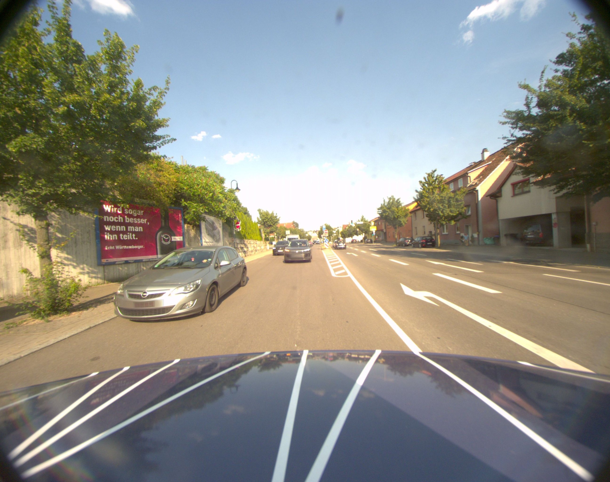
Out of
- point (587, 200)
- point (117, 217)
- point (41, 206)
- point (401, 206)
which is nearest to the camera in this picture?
point (41, 206)

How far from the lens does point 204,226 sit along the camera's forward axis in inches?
540

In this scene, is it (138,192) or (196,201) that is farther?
(196,201)

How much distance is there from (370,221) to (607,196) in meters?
68.9

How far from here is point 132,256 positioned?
31.5 feet

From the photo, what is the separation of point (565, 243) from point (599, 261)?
404 centimetres

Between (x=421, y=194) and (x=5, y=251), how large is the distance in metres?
28.7

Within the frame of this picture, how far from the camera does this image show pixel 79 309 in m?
5.57

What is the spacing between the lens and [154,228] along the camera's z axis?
34.4ft

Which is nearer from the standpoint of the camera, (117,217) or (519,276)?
(519,276)

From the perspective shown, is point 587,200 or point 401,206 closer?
point 587,200

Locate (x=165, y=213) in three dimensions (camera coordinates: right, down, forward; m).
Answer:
(-7.27, -1.53, 11.08)

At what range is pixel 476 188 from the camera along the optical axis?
22024 mm

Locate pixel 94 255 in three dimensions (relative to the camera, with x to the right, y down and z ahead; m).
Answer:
(-8.35, 0.49, 8.46)

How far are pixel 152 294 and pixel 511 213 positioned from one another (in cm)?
2453

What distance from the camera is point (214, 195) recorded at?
11814 millimetres

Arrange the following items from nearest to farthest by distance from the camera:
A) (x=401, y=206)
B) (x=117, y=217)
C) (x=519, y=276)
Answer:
1. (x=519, y=276)
2. (x=117, y=217)
3. (x=401, y=206)

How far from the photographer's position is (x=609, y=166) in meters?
8.11

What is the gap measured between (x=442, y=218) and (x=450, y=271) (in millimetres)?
18088

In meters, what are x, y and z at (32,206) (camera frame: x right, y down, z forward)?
(-5.65, -0.76, 4.42)

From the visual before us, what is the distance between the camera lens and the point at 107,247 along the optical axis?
8800 mm

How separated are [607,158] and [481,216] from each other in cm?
1563

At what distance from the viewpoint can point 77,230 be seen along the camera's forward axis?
26.4ft
